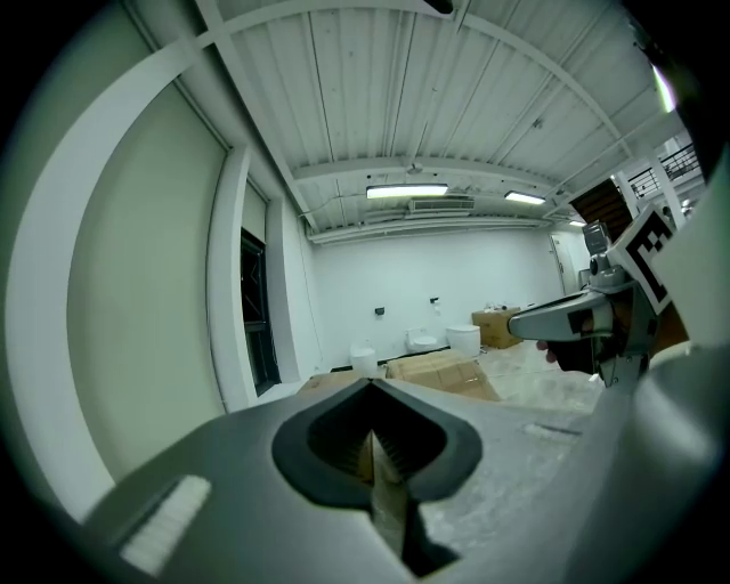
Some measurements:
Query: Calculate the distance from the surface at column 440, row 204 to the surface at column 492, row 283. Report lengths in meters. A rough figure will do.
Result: Just about 1.9 m.
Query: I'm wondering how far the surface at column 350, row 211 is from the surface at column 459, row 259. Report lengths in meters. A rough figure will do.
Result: Estimated: 2.2 m.
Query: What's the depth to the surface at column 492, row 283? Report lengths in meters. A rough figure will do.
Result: Maybe 3.0 m.
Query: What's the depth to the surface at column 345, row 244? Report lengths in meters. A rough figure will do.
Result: Close to 3.1 m.
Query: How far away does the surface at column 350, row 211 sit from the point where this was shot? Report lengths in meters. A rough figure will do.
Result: It's about 2.8 m away.
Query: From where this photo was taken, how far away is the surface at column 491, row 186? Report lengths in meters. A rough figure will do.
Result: 2.2 m from the camera.
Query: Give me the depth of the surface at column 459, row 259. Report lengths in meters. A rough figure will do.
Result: Close to 3.1 m.
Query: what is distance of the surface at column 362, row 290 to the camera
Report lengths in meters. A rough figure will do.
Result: Maybe 3.0 m.
